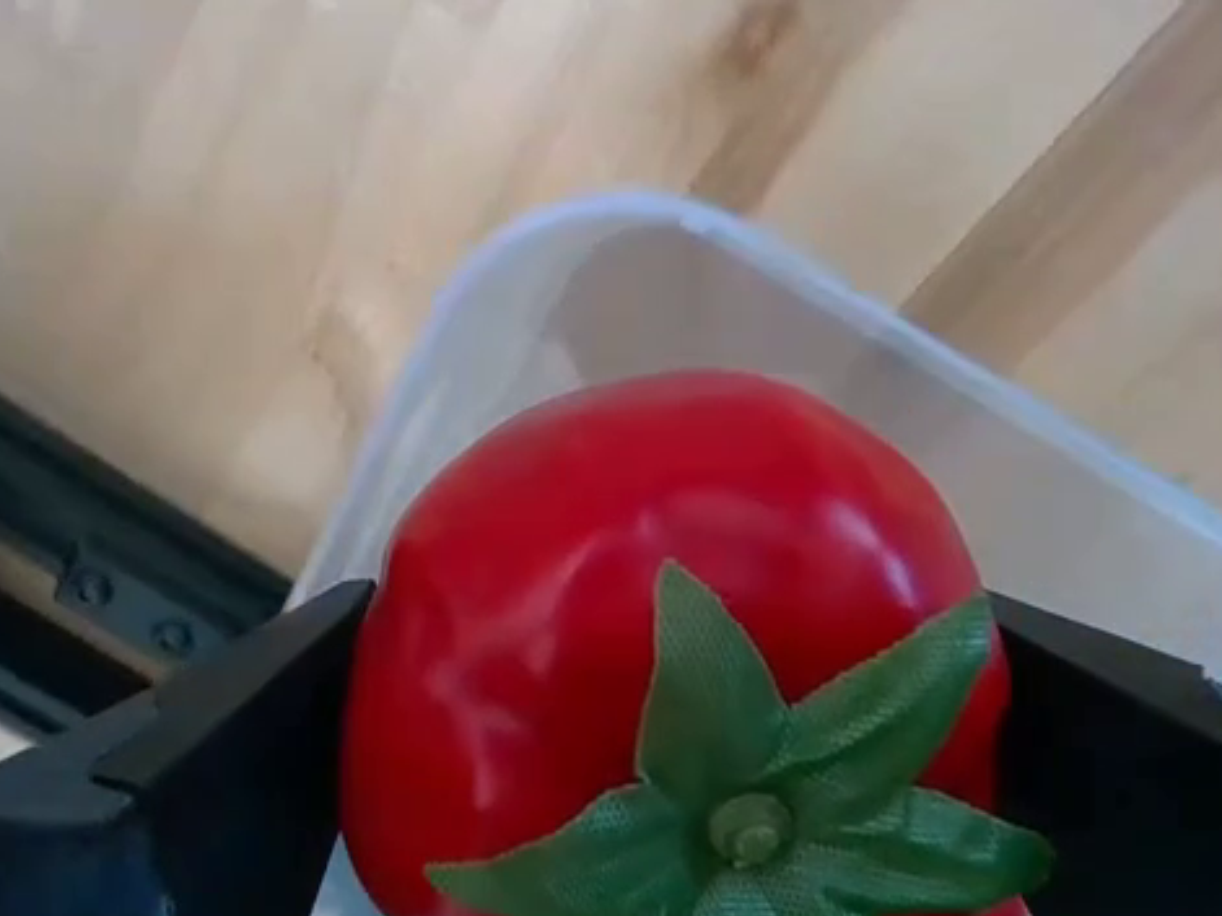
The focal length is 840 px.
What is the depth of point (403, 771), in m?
0.08
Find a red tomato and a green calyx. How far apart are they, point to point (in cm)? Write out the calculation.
Red tomato: at (701, 468), depth: about 7.7 cm
Green calyx: at (777, 834), depth: about 6.7 cm
Gap across the image: about 3.0 cm
Depth gap = 7.7 - 6.7 = 1.0 cm
Distance = sqrt(gap across the image^2 + depth gap^2) = sqrt(3.0^2 + 1.0^2) = 3.2 cm
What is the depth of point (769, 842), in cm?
6.6
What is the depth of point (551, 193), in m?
0.16
